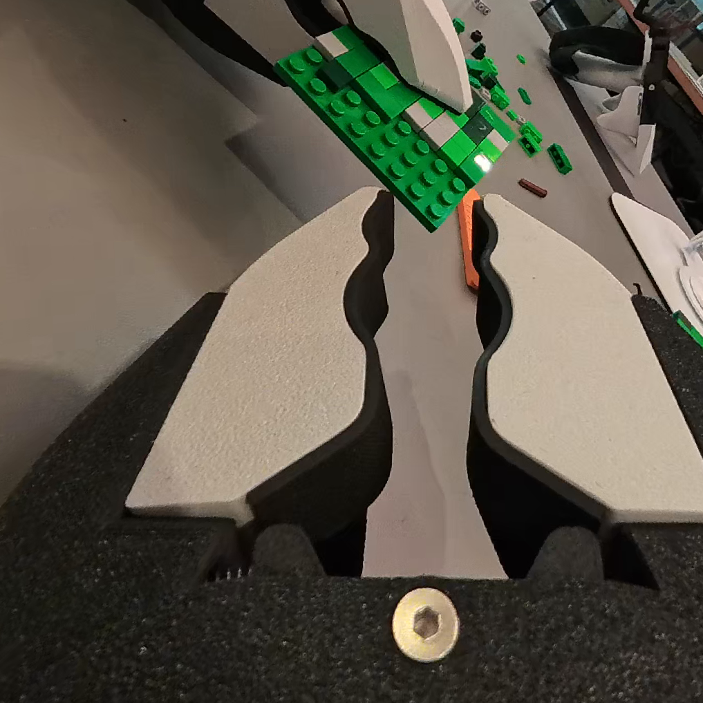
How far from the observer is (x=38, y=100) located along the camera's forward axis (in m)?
0.160

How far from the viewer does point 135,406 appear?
3.22 inches

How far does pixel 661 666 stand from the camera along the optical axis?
5.0cm

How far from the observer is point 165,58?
0.195 m

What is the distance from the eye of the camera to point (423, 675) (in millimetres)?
52

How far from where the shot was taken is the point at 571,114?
0.495m

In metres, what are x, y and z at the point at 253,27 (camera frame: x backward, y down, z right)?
(-0.176, -0.110, -0.033)

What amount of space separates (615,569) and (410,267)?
173mm

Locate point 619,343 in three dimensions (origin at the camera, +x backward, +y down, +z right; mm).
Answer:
(-81, -2, 41)

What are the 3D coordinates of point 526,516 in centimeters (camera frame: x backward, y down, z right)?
(-7.3, 2.0, 2.3)

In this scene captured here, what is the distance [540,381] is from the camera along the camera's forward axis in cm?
7.7

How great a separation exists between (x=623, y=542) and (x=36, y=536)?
0.063 meters

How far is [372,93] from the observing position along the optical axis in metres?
0.153

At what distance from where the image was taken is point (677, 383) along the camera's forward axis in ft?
0.244
